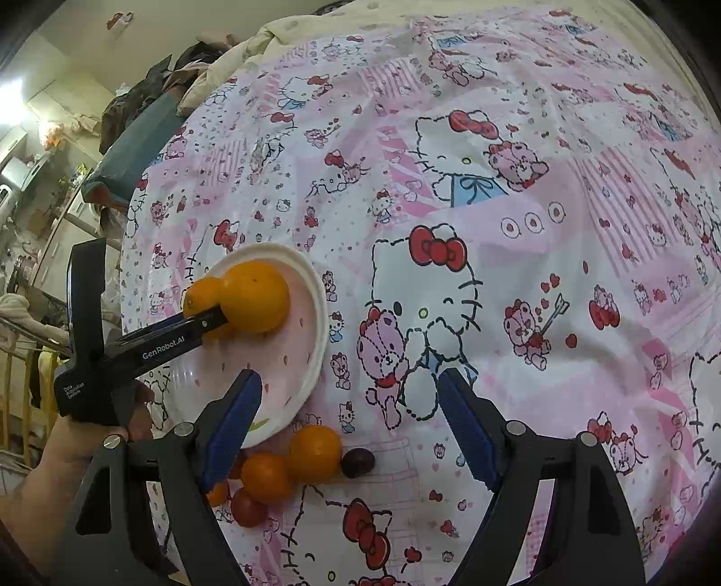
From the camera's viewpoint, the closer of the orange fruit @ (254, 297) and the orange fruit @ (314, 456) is the orange fruit @ (314, 456).
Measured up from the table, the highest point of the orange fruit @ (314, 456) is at 0.025 m.
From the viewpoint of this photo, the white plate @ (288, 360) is 0.232 m away.
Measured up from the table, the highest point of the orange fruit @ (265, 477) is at 0.031 m.
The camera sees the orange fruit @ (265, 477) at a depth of 0.167 m.
